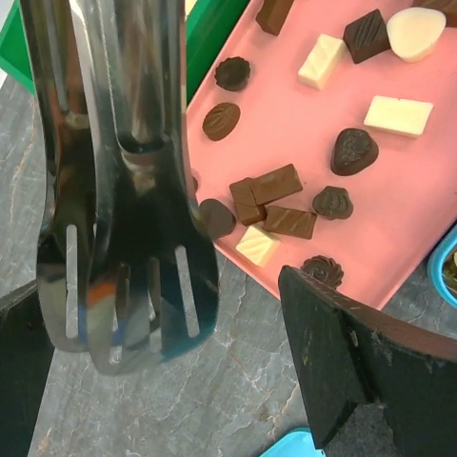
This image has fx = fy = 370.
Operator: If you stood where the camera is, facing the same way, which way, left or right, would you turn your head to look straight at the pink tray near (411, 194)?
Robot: right
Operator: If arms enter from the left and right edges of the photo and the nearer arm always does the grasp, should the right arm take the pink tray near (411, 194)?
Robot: yes
